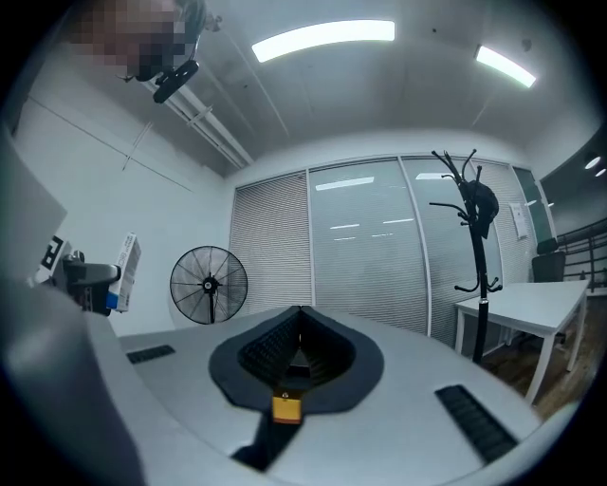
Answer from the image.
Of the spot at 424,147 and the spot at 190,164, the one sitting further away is the spot at 190,164.
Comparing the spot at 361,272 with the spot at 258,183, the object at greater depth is the spot at 258,183.
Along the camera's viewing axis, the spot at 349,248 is 1.3 meters out.
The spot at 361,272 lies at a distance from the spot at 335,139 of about 1.6 meters.
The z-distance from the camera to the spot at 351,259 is 1.3 meters.
